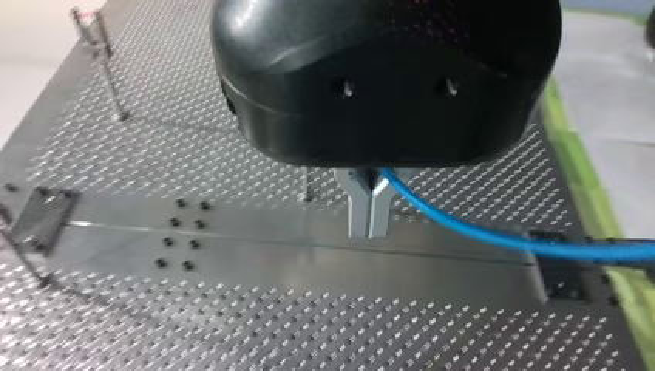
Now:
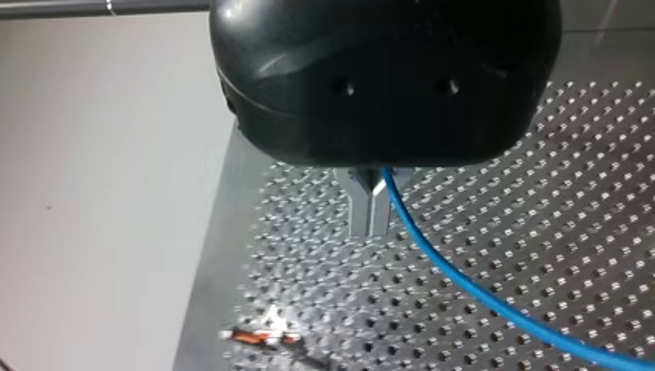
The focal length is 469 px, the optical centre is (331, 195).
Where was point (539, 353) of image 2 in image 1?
out of view
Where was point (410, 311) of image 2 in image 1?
out of view
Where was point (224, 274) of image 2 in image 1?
out of view
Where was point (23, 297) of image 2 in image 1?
out of view
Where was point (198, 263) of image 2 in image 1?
out of view
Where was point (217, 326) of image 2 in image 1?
out of view
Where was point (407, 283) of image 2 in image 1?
out of view
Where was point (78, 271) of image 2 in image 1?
out of view
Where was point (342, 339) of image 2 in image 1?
out of view
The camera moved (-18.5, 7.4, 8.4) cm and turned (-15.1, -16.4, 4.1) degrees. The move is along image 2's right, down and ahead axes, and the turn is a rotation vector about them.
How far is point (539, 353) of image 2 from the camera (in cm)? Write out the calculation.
Match in image 1: out of view, so can't triangulate
Estimated depth ≈ 36.9 cm
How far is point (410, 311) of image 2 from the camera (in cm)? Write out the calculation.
Match in image 1: out of view, so can't triangulate
Estimated depth ≈ 40.0 cm
